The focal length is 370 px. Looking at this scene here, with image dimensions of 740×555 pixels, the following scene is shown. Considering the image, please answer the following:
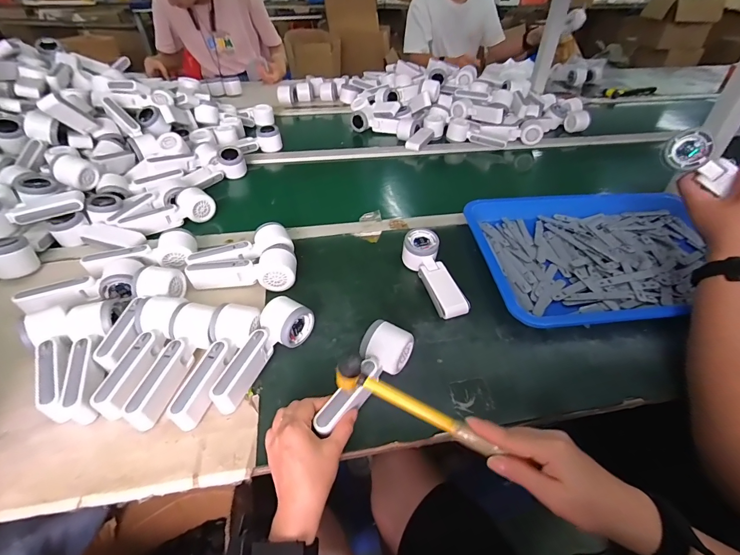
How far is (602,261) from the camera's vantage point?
63.4cm

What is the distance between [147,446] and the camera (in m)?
0.421

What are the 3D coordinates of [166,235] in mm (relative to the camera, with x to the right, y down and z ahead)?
(-338, -70, 623)

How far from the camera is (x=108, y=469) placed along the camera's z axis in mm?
402

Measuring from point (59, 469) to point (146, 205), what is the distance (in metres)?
0.498

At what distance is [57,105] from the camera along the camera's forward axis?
0.756m

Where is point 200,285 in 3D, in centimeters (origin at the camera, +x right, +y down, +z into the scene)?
(-27.3, 1.4, 60.2)

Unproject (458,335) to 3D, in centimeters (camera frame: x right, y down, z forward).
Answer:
(13.0, 8.5, 53.3)

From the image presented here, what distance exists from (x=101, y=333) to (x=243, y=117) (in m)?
0.816

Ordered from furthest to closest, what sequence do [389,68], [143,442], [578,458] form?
[389,68] > [143,442] > [578,458]

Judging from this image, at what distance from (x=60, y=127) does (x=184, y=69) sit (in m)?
1.035

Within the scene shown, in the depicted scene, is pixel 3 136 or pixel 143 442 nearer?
pixel 143 442

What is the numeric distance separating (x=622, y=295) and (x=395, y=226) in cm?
40.6

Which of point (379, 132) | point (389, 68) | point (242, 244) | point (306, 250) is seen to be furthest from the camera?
point (389, 68)

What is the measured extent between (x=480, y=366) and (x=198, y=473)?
0.358m

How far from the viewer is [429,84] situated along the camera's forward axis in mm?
1094

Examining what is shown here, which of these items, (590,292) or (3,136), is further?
(3,136)

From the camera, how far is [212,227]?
0.782 meters

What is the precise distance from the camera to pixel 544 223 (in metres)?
0.728

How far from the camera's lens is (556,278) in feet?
2.017

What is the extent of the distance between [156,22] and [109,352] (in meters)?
1.584

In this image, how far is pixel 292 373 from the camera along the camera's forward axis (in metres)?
0.491

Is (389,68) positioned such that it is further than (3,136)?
Yes
